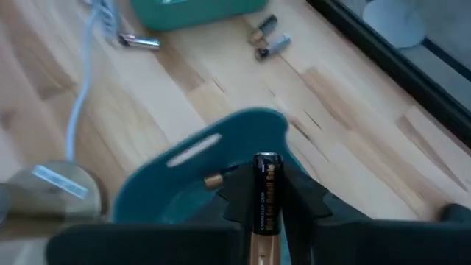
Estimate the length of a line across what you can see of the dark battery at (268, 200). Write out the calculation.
Physical size: about 3.2 cm
Edge pixels: (268, 152), (268, 235)
Size in the image = 235 - 152 = 83 px
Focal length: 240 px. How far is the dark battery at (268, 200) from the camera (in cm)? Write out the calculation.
Distance = focal length * physical size / size in the image = 240 * 3.2 / 83 = 9.3 cm
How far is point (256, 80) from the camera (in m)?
0.289
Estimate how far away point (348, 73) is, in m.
0.301
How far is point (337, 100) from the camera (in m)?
0.286
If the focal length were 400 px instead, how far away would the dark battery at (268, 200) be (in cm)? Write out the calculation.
Distance = focal length * physical size / size in the image = 400 * 3.2 / 83 = 15.4 cm
